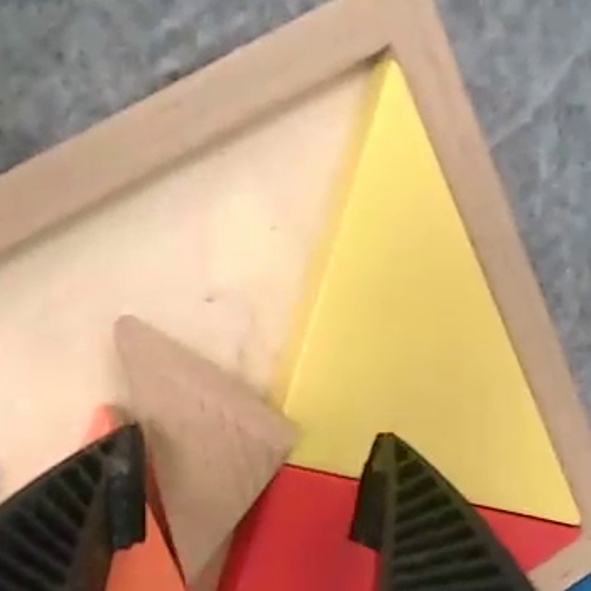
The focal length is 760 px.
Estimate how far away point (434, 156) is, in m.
0.14
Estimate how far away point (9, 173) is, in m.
0.13
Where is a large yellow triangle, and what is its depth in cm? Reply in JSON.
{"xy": [412, 348], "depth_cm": 15.0}
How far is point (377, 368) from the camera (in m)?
0.15
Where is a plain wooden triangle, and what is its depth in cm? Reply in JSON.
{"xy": [200, 426], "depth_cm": 13.9}
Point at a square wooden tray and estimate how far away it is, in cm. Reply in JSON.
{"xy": [75, 181], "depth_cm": 12.9}
